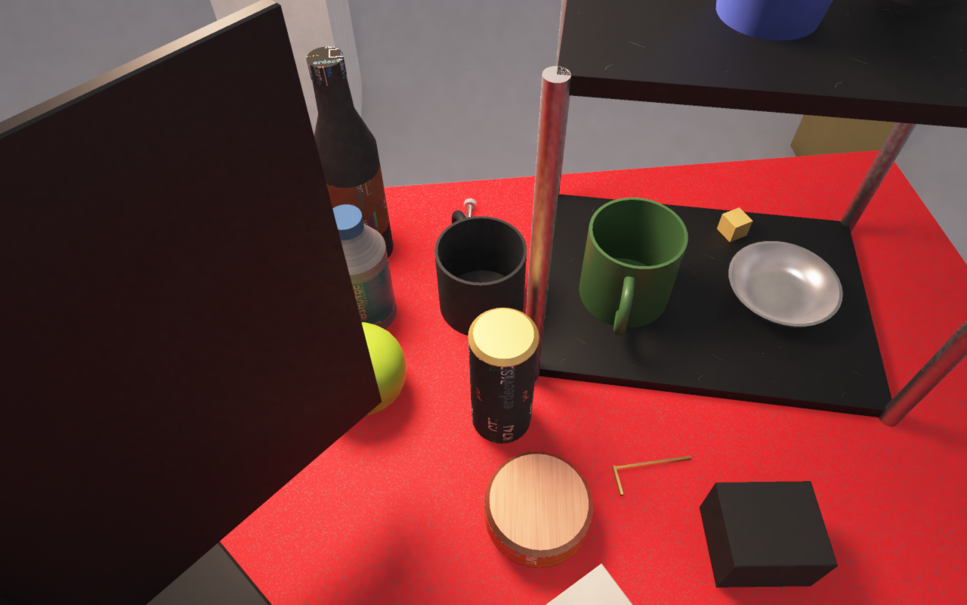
| front-most of the bottle at x=347, y=144, the block at x=734, y=224 | the bottle |
| farther object (pixel x=481, y=8 | the hex key at x=641, y=465) | pixel x=481, y=8 |
| pixel x=291, y=426 compared to the bolt at x=470, y=206, nearer | pixel x=291, y=426 |
